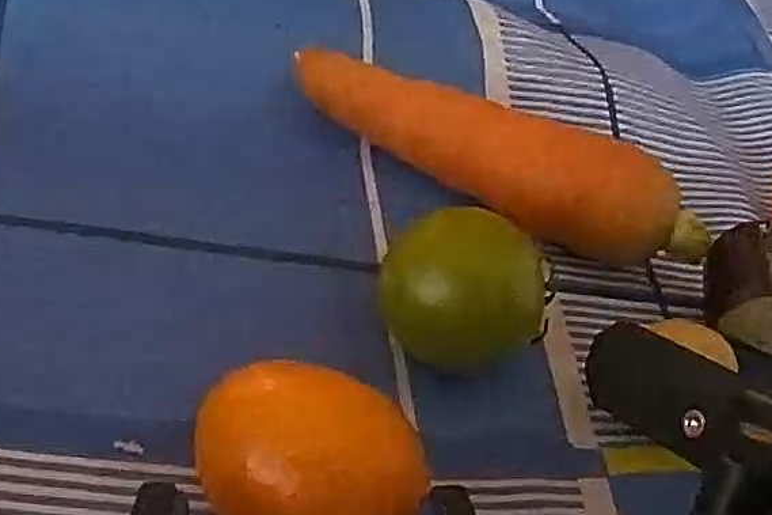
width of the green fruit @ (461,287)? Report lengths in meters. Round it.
Just about 0.03 m.
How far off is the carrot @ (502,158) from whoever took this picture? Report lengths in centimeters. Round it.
20 cm, roughly.
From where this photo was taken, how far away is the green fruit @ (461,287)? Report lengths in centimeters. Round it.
Close to 16 cm.
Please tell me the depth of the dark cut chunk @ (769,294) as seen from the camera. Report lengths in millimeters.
It's 173 mm away.
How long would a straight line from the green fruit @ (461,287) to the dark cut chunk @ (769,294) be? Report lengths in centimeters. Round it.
Close to 8 cm.
